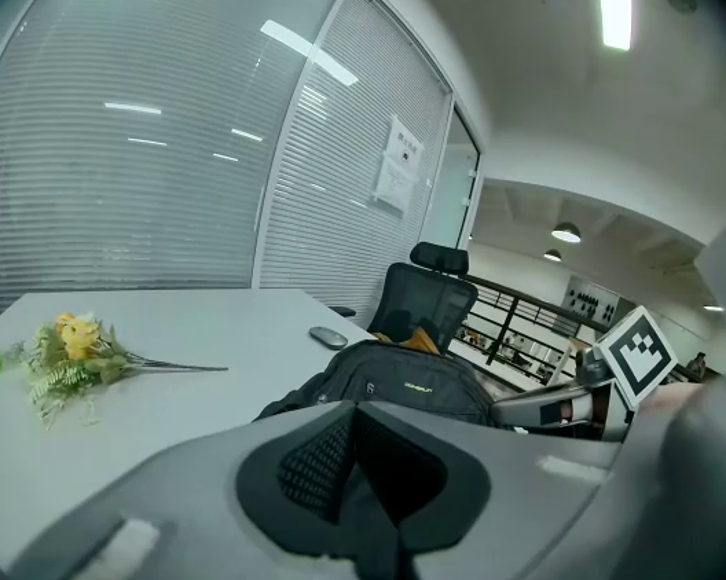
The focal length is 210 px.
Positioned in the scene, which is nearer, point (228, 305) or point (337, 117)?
point (228, 305)

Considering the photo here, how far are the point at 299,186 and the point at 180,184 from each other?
1.345 ft

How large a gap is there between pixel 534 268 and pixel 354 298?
555.2 centimetres

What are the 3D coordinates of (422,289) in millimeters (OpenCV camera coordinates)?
(332, -6, 1136)

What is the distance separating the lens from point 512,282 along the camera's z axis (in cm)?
481.7

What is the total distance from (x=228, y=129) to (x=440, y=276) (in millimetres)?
1146

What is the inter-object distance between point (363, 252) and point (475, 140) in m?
1.810

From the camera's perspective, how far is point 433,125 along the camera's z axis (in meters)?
1.168

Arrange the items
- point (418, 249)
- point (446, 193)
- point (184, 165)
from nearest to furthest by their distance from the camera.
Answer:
point (184, 165)
point (418, 249)
point (446, 193)

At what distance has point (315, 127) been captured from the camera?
0.687m

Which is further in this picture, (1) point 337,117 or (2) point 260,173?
(1) point 337,117

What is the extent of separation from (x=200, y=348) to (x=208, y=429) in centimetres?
19.2

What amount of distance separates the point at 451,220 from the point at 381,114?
4.113ft

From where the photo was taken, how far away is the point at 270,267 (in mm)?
757

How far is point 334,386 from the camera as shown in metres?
0.256

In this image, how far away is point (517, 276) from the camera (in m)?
4.745

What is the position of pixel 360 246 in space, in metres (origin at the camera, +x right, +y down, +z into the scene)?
(-0.010, -0.227, 1.076)

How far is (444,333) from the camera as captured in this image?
3.306ft

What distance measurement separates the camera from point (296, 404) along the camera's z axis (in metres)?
0.211

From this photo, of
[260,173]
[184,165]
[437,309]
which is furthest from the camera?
[437,309]

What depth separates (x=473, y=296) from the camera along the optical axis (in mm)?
1030

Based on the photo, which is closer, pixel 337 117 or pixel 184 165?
pixel 184 165

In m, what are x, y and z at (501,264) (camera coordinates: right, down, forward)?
(3.671, -0.710, 5.012)
